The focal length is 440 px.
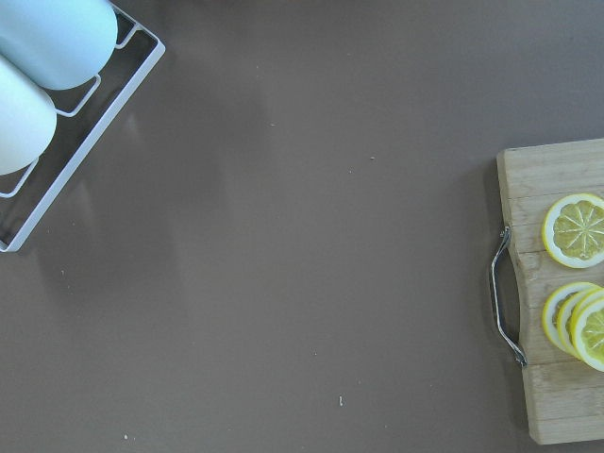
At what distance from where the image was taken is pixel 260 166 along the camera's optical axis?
38.4 cm

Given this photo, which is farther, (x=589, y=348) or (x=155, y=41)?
(x=155, y=41)

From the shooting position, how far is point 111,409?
1.252 ft

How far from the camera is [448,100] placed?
37.7 cm

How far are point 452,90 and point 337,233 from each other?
0.519ft

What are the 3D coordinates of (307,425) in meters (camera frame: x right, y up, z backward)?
(0.004, -0.166, -0.372)

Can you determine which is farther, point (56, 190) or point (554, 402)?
point (56, 190)

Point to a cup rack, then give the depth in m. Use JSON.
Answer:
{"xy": [86, 142], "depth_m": 0.389}

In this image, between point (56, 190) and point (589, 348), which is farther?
point (56, 190)

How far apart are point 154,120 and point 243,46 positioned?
10.2cm

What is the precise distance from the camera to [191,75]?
391 millimetres

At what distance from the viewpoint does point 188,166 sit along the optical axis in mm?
388

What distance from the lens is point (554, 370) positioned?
1.141 ft

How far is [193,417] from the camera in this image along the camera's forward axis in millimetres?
377

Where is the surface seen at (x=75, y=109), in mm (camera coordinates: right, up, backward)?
(-202, 106, -390)

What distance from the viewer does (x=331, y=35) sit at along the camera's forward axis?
15.18 inches

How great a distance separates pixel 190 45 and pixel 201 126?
0.244 feet
